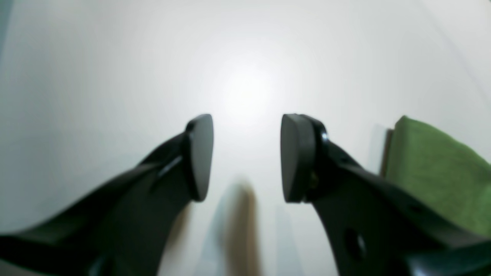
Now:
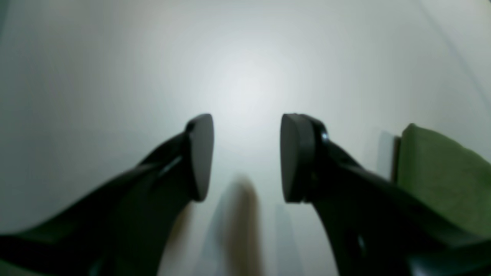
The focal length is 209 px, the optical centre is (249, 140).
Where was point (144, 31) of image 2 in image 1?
[143, 33]
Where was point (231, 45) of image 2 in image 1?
[229, 46]
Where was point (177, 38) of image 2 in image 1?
[176, 40]
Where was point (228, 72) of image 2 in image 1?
[227, 73]
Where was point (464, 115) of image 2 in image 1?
[457, 111]
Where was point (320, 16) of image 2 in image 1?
[316, 16]
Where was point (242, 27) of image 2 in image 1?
[239, 28]
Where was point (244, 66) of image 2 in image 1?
[242, 66]
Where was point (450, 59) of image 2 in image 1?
[443, 56]
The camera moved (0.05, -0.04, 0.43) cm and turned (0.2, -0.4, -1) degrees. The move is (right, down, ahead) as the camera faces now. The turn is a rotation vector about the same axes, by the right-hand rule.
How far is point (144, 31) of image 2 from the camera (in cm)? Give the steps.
In image 1: (143, 33)
Lens distortion: small
Corrected for the turn = (143, 33) rotated by (-0.2, 0.4, 1) degrees = (147, 32)
Shift in x = 147 − 144 = 3 px, too small to triangulate
Estimated depth ≈ 17.5 cm
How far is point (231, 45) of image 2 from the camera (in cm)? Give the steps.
In image 1: (229, 46)
Lens distortion: small
Corrected for the turn = (229, 46) rotated by (-0.2, 0.4, 1) degrees = (232, 47)
Shift in y = 47 − 45 = 2 px, too small to triangulate
Estimated depth ≈ 18.9 cm
